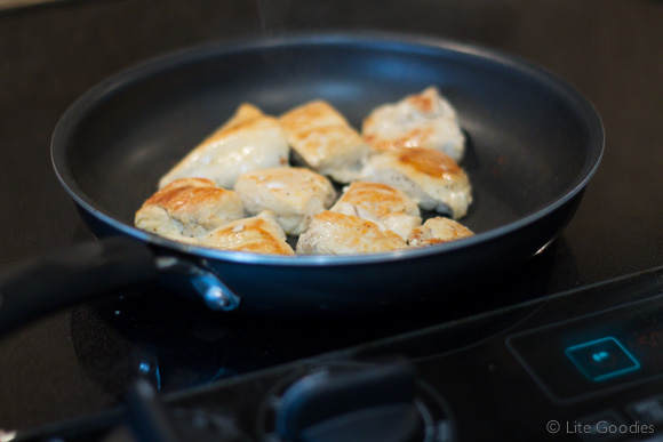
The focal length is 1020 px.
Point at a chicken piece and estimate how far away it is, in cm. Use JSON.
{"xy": [234, 150], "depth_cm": 54.3}
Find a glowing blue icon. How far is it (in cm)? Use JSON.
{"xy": [602, 359], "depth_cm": 38.7}
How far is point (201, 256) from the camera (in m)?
0.405
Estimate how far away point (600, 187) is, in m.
0.533
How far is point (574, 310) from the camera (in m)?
0.404
